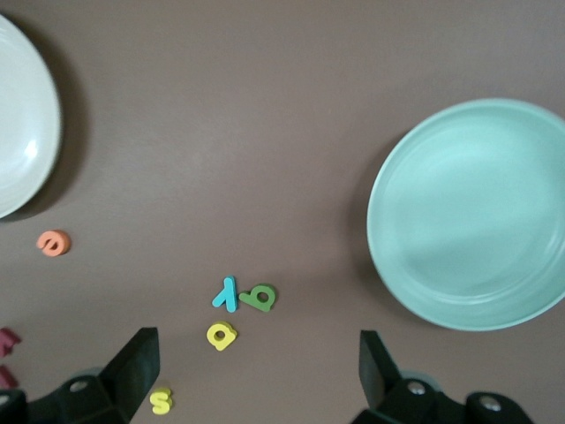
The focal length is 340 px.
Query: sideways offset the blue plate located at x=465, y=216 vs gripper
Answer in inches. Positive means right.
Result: 7.0
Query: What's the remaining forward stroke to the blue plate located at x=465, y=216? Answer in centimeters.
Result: 15.1
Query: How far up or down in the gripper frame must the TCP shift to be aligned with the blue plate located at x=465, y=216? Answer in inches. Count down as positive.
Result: -1.5
